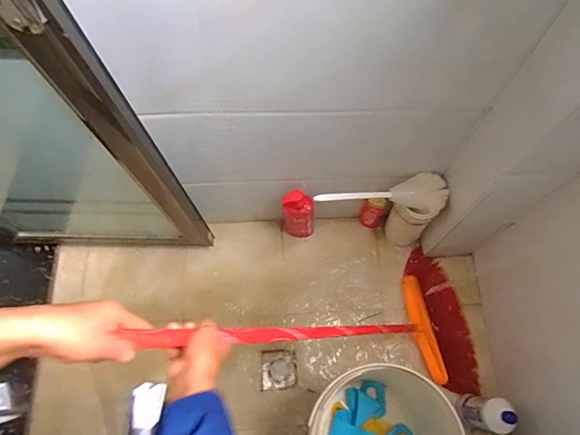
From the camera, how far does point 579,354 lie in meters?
0.911

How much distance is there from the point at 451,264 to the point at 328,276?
0.381 metres

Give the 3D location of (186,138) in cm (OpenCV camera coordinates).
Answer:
(-21.2, -16.4, 85.8)

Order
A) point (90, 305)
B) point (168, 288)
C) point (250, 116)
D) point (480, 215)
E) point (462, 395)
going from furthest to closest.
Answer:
point (168, 288), point (462, 395), point (480, 215), point (250, 116), point (90, 305)

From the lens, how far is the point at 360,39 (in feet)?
2.025

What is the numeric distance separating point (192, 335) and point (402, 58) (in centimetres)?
52.6

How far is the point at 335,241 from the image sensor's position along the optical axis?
4.262 feet

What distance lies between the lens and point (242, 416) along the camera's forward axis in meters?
1.110

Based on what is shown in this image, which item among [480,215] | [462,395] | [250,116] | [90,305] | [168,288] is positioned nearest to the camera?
[90,305]

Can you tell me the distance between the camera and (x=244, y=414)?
111.4cm

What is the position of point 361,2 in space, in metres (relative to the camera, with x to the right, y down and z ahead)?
(0.098, -0.293, 0.550)

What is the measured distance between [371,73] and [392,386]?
2.758ft

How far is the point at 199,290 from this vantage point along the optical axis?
123.4 centimetres

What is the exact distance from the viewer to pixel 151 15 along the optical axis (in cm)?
57.8

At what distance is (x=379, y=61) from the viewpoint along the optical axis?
2.166 feet

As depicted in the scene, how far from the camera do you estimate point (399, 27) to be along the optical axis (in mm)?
597

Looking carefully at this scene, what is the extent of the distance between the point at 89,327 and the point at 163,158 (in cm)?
56.6

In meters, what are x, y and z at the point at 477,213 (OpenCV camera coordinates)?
(0.432, -0.009, 0.911)

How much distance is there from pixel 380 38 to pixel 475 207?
45.3 cm

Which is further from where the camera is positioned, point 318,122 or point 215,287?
point 215,287

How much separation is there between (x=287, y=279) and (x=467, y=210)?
0.579 m

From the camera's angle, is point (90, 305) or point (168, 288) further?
point (168, 288)
